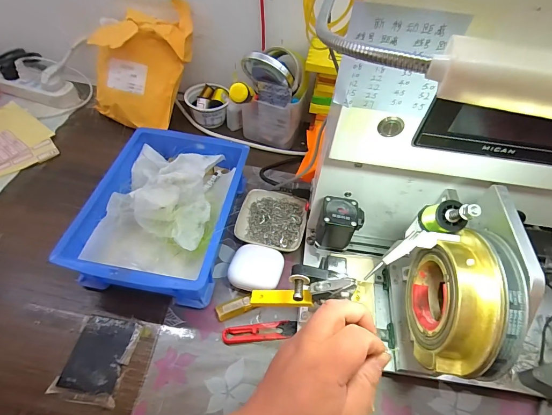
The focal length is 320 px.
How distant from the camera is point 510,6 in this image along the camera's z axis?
0.19m

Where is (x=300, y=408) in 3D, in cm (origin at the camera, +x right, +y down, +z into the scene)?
(1.6, 12.9, 20.6)

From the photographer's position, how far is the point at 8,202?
49.4 cm

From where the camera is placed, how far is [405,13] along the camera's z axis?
20.5 cm

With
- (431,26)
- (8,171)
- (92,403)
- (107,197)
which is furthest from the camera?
(8,171)

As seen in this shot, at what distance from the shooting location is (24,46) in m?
0.66

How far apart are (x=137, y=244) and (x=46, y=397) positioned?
0.19m

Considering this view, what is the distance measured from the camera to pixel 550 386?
0.33 meters

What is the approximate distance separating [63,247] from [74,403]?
0.17 m

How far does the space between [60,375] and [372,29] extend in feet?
1.49

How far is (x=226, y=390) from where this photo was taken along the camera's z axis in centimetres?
35.5

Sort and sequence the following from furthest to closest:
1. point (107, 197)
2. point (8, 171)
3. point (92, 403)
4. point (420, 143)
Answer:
point (8, 171)
point (107, 197)
point (92, 403)
point (420, 143)

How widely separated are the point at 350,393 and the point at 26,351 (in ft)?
1.22

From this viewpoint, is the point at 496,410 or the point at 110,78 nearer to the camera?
the point at 496,410

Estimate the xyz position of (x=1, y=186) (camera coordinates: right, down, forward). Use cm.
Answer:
(-43.6, -3.4, 50.8)

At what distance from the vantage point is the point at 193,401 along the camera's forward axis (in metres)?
0.34

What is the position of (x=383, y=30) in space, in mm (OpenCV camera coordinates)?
(71, -117, 213)

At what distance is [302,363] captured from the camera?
216mm

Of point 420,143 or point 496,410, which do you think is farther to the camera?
point 496,410

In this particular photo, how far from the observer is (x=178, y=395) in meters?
0.35

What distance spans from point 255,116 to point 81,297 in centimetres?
37.4

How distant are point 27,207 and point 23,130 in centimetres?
16.9
